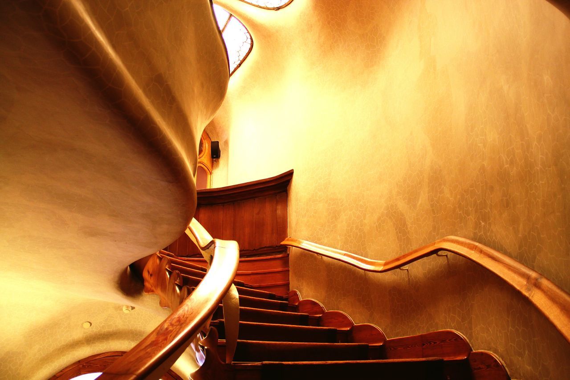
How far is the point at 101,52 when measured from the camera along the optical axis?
1145mm

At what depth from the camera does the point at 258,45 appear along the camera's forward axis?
5758mm

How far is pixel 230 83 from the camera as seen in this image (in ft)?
21.1

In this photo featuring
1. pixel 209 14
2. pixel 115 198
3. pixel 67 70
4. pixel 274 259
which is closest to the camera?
pixel 67 70

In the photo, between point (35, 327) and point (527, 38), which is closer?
point (527, 38)

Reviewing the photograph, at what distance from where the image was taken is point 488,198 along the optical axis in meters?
2.08

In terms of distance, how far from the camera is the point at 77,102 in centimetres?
121

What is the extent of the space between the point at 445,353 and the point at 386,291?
0.77 metres

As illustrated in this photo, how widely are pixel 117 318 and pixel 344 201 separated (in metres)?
2.70

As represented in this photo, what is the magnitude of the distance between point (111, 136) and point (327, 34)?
364cm

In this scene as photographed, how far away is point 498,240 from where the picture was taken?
1.97m

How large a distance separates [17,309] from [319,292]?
267cm

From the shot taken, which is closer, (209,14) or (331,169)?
(209,14)

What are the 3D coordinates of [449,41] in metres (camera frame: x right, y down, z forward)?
(1.12, -1.01, 2.60)

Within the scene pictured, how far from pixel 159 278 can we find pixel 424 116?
2.25m

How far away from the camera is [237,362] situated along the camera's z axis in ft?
5.80

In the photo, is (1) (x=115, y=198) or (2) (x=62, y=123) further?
(1) (x=115, y=198)

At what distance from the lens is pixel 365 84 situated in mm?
3691

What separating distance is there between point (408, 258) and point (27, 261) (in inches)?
95.0

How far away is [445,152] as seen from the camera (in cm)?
252

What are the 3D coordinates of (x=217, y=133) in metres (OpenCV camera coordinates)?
(-1.28, -1.06, 7.17)

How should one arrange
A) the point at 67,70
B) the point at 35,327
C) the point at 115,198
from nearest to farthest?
the point at 67,70 → the point at 115,198 → the point at 35,327

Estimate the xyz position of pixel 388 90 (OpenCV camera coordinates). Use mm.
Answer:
(905, -865, 3320)
